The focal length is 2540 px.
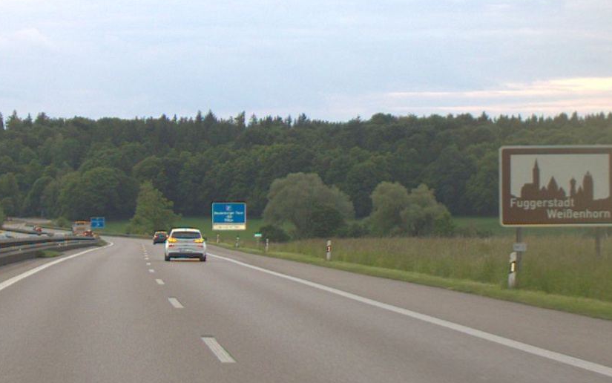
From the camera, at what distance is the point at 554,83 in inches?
2532

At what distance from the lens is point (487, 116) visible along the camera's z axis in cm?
6421

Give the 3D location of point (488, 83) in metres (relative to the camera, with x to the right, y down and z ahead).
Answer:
(4.58, -2.69, 64.46)

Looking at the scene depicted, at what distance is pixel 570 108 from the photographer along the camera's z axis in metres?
64.2

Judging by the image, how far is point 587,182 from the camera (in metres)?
64.2

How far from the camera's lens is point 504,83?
64479 millimetres

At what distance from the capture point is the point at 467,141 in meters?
64.3

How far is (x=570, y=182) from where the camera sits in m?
64.2

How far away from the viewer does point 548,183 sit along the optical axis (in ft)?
211

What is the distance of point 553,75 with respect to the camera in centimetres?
6440

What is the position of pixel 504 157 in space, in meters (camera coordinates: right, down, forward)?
(4.99, -0.83, 64.38)
